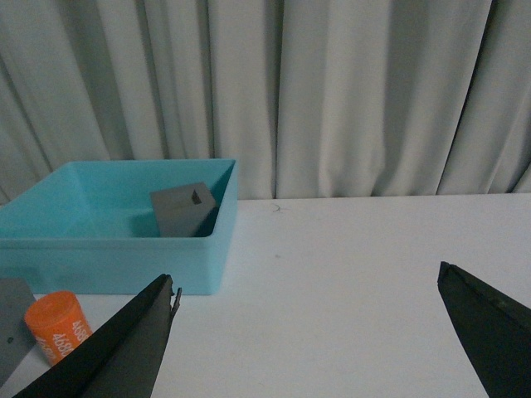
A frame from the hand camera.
on the wrist cam picture how far up or down is the orange cylinder at column 54, row 318 from where the fingers aim
A. 19.1 cm down
B. 19.1 cm up
A
Based on this wrist cam shot, is the orange cylinder at column 54, row 318 left of where the TCP is now?
A. No
B. Yes
B
What is the distance between the camera and the orange cylinder at column 54, row 318?
A. 32.3 cm
B. 16.2 cm
A
